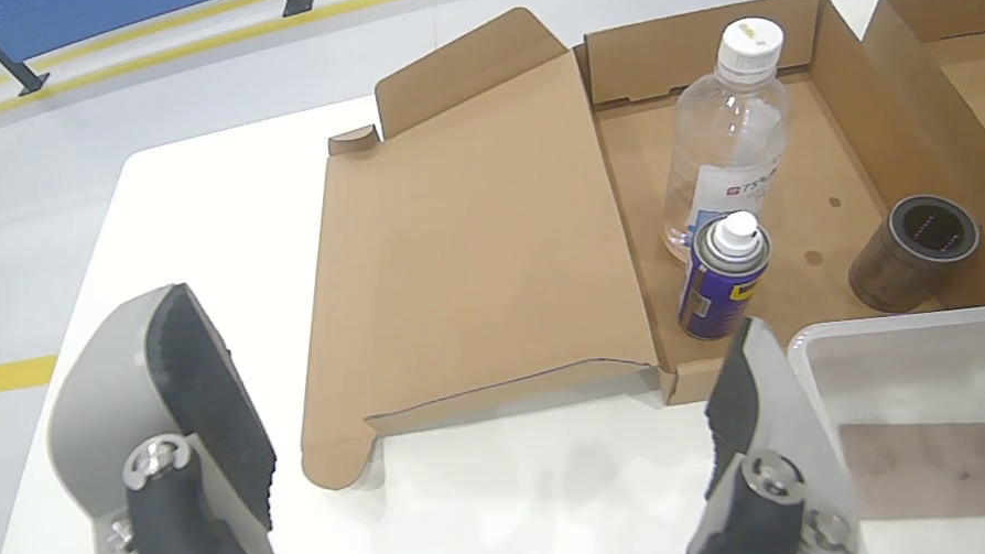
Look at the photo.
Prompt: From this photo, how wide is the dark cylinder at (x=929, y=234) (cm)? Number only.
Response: 5.0

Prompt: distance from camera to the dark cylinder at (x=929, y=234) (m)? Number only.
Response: 0.327

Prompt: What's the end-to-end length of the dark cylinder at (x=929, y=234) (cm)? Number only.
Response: 8.1

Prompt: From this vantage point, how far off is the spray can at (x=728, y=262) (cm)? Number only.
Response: 30.1

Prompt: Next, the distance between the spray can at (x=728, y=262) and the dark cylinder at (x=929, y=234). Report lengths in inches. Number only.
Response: 6.0

